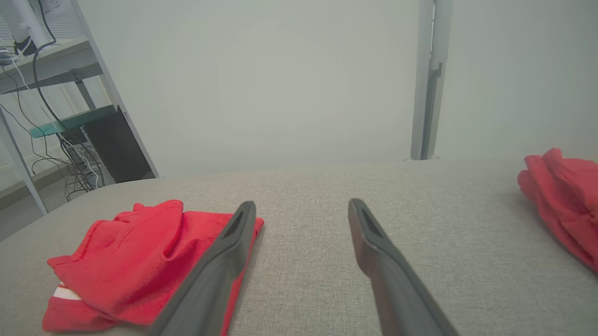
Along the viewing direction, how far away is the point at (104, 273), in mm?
about 207 millimetres
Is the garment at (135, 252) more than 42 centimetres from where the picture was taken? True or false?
false
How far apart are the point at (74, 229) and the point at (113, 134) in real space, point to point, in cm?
about 128.2 centimetres
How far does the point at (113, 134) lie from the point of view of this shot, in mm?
about 1370 millimetres
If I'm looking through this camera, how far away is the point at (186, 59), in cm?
about 67.9 centimetres
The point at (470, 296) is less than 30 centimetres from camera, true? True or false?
true
